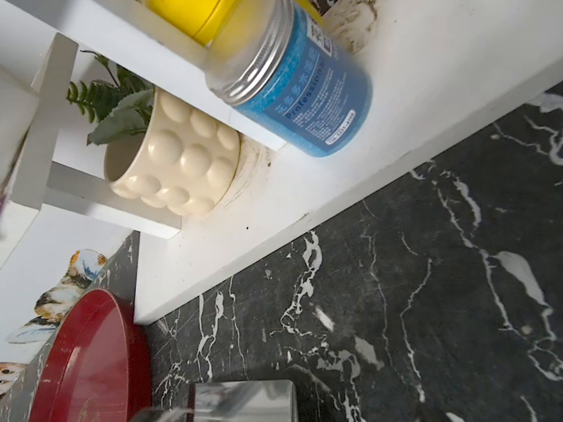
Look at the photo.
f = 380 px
Judging from the image, the jar at pixel (x=278, y=67) is about 9.9 cm long.
The nearer to the camera, of the red plate at pixel (x=92, y=393) and the jar at pixel (x=278, y=67), is the jar.
